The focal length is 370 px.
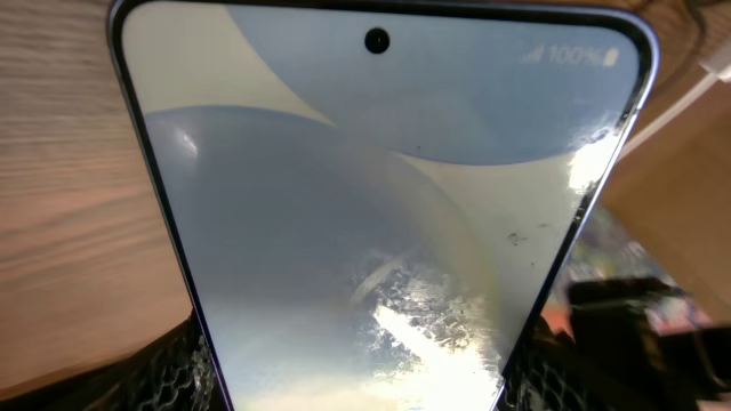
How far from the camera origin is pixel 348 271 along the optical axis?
0.077 m

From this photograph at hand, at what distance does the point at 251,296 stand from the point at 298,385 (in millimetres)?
34

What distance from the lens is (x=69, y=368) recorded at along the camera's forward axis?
0.858 feet

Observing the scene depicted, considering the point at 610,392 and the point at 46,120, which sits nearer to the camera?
the point at 610,392

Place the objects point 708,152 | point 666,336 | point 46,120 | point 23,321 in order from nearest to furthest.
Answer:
point 46,120, point 23,321, point 666,336, point 708,152

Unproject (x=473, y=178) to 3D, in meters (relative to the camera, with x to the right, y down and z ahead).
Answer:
(0.018, -0.005, 0.064)

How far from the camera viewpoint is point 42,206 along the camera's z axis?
14.5 centimetres

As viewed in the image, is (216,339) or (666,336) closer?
(216,339)

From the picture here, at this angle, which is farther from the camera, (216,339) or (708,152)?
(708,152)

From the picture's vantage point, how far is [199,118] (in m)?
0.060

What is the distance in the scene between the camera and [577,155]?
0.061 metres

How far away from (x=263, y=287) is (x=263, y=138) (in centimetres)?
3.4

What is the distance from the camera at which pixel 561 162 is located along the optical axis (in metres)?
0.062

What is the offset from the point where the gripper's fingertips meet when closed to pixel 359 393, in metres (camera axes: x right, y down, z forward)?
(-0.001, 0.017, 0.004)

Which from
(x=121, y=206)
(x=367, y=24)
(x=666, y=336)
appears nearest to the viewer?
(x=367, y=24)

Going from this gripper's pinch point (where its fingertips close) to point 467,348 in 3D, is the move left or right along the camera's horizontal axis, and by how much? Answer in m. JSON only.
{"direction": "right", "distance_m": 0.025}

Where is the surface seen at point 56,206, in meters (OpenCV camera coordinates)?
(-0.125, 0.000, 0.148)

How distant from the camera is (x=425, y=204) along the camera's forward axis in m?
0.068

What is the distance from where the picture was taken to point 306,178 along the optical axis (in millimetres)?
66

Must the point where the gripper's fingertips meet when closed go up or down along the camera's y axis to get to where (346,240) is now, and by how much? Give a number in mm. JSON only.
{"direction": "up", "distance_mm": 27}

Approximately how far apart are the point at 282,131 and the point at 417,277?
0.040 m

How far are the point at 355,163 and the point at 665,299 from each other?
327mm

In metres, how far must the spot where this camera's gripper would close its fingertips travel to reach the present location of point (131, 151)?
0.117

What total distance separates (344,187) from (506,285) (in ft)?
0.129

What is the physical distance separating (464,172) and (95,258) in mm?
197

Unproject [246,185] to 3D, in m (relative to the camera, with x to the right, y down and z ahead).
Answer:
(-0.022, -0.004, 0.067)

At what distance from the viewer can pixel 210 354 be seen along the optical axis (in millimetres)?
87
